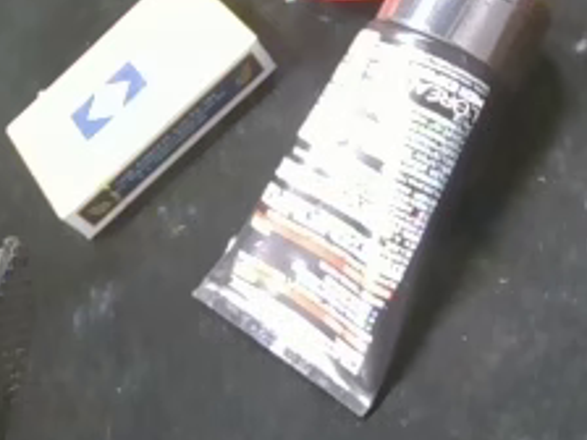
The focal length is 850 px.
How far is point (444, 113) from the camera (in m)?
0.23
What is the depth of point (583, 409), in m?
0.22
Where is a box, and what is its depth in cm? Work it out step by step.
Position in the image: (174, 64)
Edges: (44, 190), (230, 13)
Size in pixels = √((230 - 44)² + (190 - 13)²) = 257 px
Real size ≈ 9.6 cm
Depth = focal length · real size / size in pixels = 850 · 9.6 / 257 = 31.8 cm
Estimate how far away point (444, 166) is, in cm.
23.7
